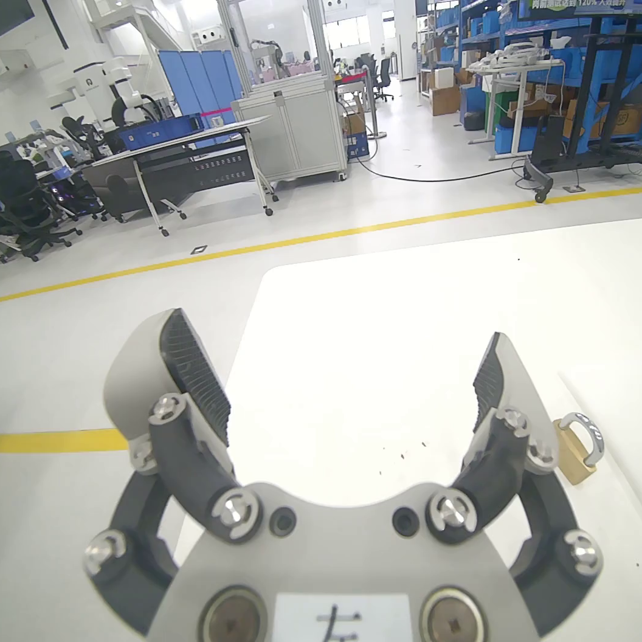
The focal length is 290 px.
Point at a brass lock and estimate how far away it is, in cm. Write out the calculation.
Pixel: (576, 464)
Opposite edges: (576, 412), (584, 479)
Size in pixels = √((584 - 576)² + (479 - 412)²) = 67 px
True size ≈ 5.1 cm
Depth = focal length · true size / size in pixels = 290 · 5.1 / 67 = 22.1 cm
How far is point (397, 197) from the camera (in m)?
2.378
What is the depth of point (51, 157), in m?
2.877
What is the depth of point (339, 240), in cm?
204.5
